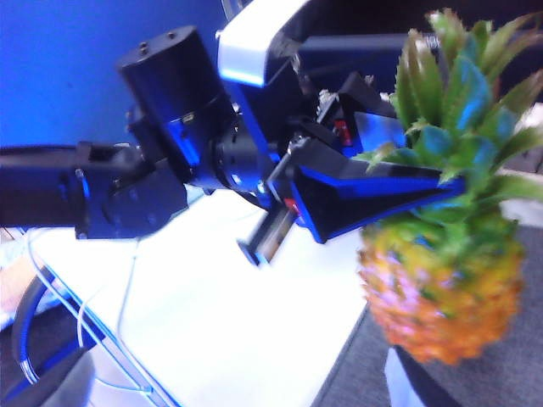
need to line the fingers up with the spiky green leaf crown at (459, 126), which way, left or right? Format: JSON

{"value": "right"}

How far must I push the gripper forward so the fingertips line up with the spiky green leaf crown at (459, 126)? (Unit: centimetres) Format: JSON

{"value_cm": 12.4}

